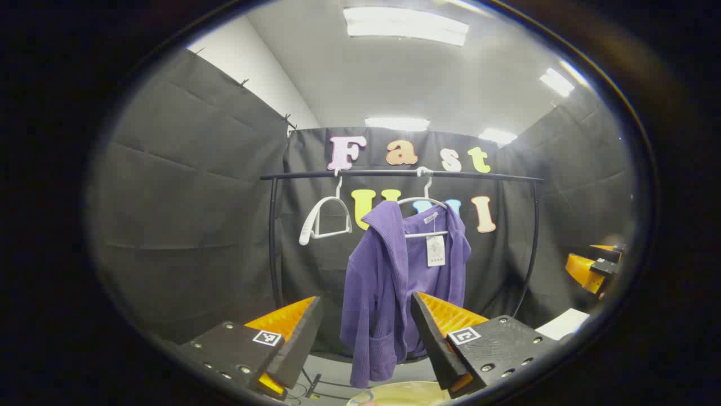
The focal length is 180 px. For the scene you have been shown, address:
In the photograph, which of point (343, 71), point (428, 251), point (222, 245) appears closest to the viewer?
point (428, 251)

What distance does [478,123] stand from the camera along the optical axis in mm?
2438

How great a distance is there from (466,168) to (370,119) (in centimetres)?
263.8

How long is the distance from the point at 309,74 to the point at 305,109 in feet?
2.241

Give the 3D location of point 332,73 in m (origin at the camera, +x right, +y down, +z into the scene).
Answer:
(-0.402, -2.144, 1.910)

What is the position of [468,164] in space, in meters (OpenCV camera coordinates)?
(0.780, -0.333, 1.106)

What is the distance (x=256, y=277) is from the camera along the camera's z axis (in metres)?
0.842

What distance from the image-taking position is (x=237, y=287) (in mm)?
679

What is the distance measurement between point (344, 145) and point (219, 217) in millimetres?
1047

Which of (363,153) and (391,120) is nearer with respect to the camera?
(363,153)

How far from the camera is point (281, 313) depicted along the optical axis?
10.2cm

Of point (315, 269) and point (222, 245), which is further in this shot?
point (315, 269)

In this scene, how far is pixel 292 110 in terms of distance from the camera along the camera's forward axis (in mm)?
1953

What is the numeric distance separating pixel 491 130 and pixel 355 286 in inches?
148.80

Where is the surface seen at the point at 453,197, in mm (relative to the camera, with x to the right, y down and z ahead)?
(589, -57, 1039)

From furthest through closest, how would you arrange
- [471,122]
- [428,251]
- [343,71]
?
[471,122], [343,71], [428,251]

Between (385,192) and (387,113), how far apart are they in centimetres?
251.4

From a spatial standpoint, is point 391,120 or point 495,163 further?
point 391,120

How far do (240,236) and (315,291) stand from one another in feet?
1.941

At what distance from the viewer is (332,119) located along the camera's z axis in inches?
122.95

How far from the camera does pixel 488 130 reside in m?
2.529

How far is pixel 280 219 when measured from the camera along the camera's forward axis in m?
1.127

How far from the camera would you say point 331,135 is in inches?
54.08
